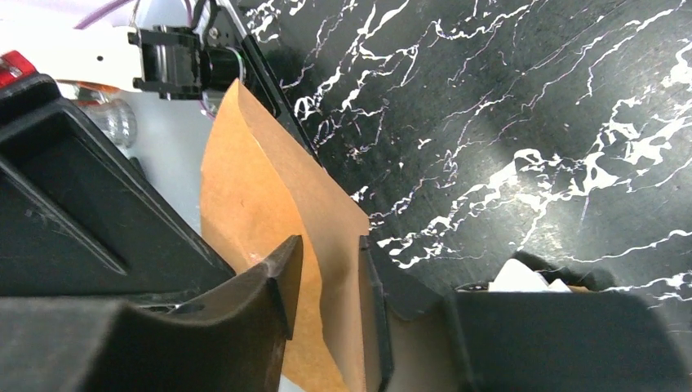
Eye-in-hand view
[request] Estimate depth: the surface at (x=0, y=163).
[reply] 9.6 centimetres
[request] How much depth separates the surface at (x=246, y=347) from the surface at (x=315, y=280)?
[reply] 7.4 centimetres
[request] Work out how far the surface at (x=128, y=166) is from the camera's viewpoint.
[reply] 11.5 centimetres
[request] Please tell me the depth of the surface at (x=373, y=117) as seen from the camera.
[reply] 39.0 centimetres
